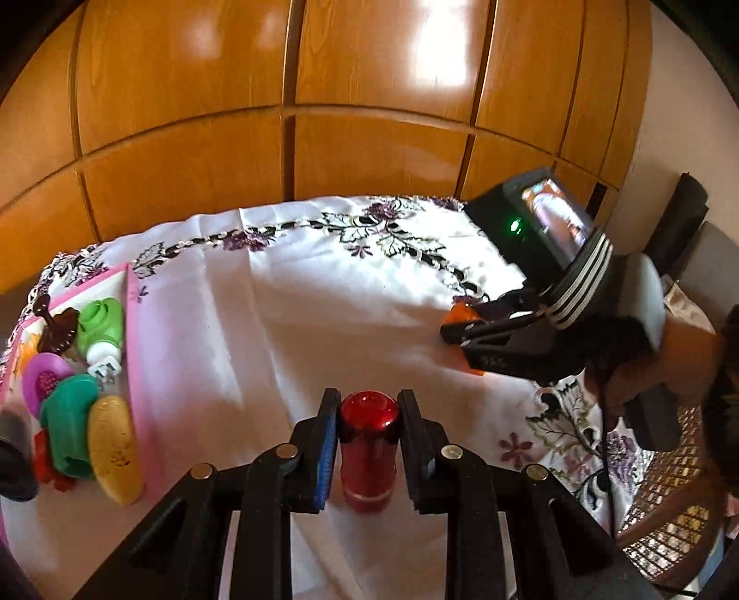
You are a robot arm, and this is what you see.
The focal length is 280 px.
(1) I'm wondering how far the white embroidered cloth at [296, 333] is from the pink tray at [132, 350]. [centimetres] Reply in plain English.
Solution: The real-world distance between the pink tray at [132, 350] and the white embroidered cloth at [296, 333] is approximately 13.3 centimetres.
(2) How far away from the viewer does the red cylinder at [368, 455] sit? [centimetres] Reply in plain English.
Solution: The camera is separated from the red cylinder at [368, 455] by 9.9 centimetres.
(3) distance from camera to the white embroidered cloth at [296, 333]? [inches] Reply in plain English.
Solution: In camera coordinates, the white embroidered cloth at [296, 333] has a depth of 8.9 inches.
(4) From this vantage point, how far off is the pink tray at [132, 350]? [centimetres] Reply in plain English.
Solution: The camera sees the pink tray at [132, 350] at a depth of 14.8 centimetres.
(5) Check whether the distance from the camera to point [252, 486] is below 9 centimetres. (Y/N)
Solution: Y
